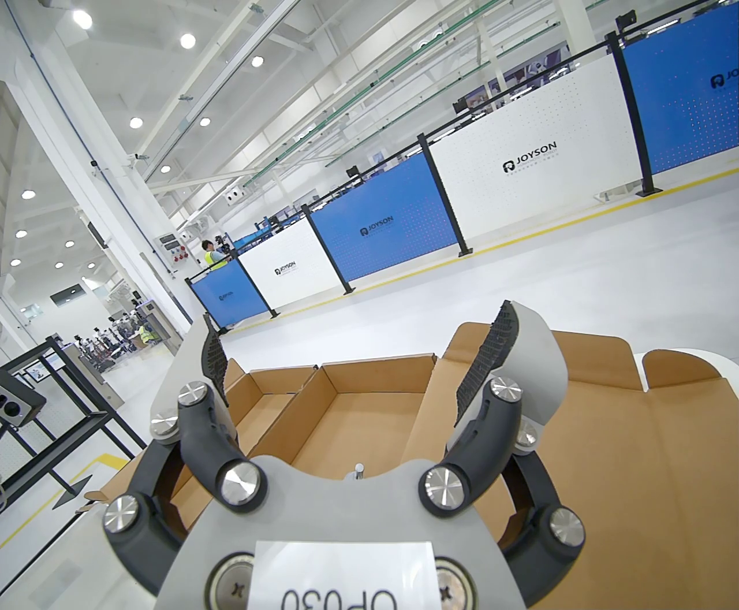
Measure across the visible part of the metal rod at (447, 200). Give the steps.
Actual span ≈ 108.7 cm
Endpoints: (423, 133), (466, 254)
Span in pixels = √((466 - 423)² + (254 - 133)²) = 128 px
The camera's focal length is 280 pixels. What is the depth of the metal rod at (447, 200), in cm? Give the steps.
Distance = focal length × actual span / span in pixels = 280 × 108.7 / 128 = 237.8 cm
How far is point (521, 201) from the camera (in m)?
2.331
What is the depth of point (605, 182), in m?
2.137
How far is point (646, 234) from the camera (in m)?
1.584
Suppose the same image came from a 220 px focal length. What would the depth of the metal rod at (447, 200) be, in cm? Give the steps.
Distance = focal length × actual span / span in pixels = 220 × 108.7 / 128 = 186.8 cm
